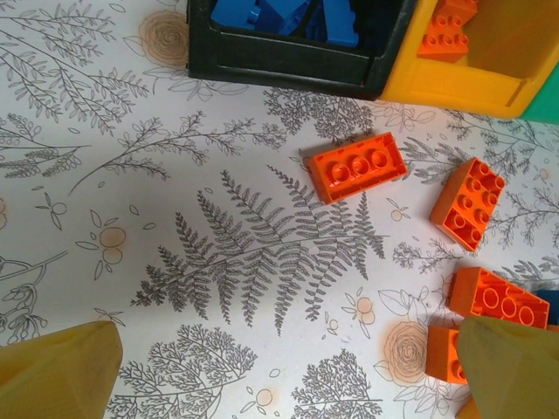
Seen from the camera, the yellow-orange bin lies at a depth of twenty-five centimetres.
Seen from the camera, the red-orange lego at (443, 364) lies at a depth of twenty-one centimetres.
Seen from the camera, the orange lego at (350, 169) lies at a depth of twenty-two centimetres.
A grasp on the orange lego at (350, 169) requires a jaw opening of about three centimetres.
The yellow-orange bin at (509, 61) lies at a distance from the red-orange lego at (443, 364) of about twenty-two centimetres.
